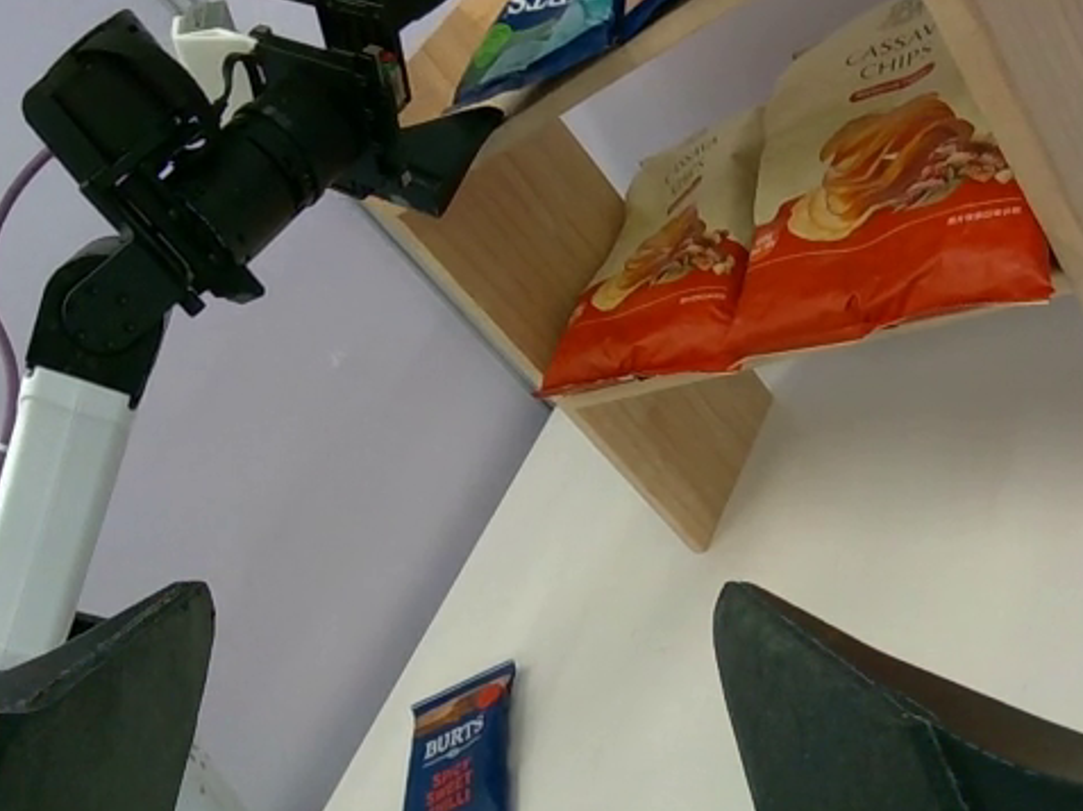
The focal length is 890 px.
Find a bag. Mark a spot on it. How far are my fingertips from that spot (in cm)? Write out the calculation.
Where the fingertips would meet: pixel (459, 605), depth ≈ 14.9 cm
Bag: pixel (655, 314), depth ≈ 62.0 cm
Ahead = object depth − fingertip depth = 62.0 − 14.9 = 47.1 cm
Right of the fingertips ≈ 13.1 cm
Down from the fingertips ≈ -14.1 cm
Straight-line distance = √(ahead² + right² + down²) = √(47.1² + 13.1² + (-14.1)²) = 50.9 cm
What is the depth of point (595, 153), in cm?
92.3
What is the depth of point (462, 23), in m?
0.705
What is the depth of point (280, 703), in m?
1.007
